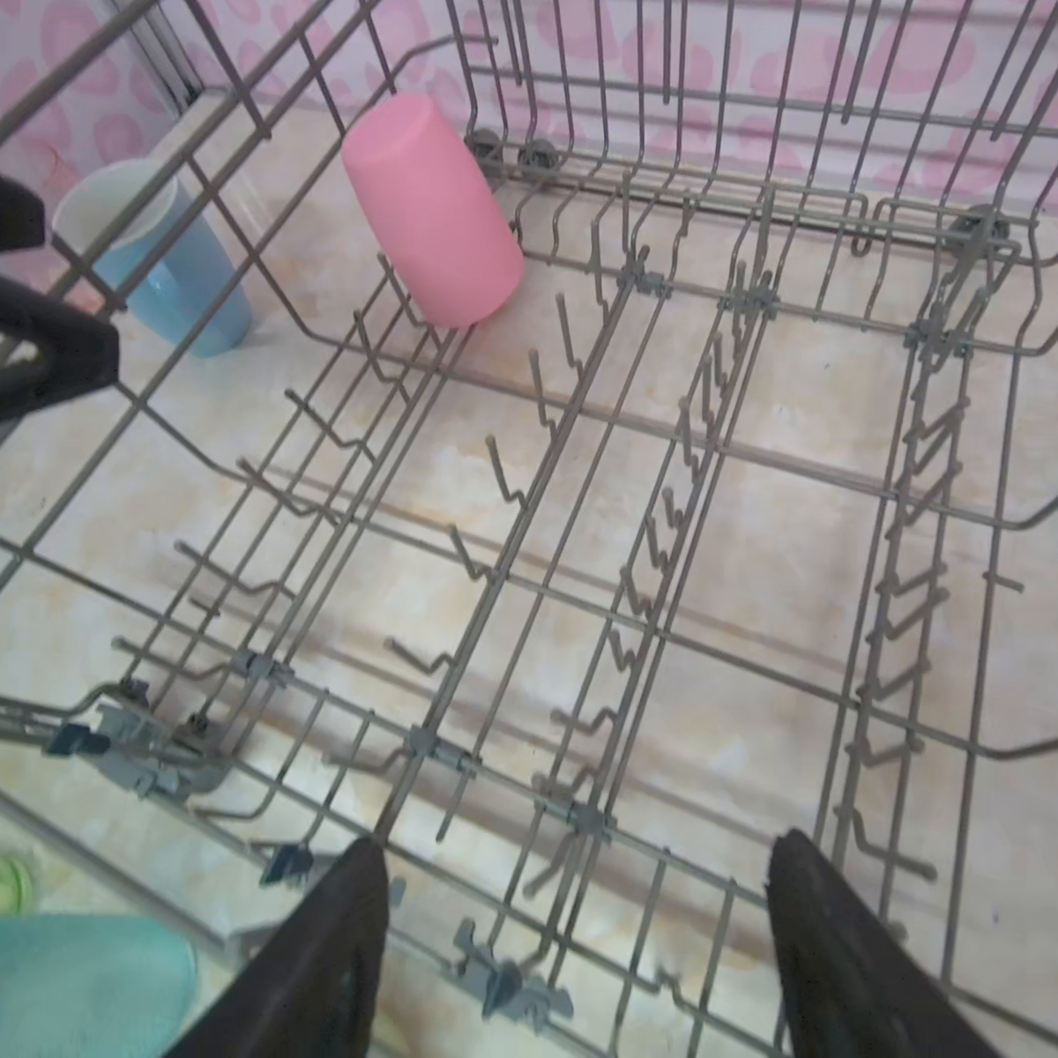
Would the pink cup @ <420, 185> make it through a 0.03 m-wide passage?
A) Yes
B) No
B
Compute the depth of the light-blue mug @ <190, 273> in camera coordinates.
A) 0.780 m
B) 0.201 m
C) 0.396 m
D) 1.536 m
C
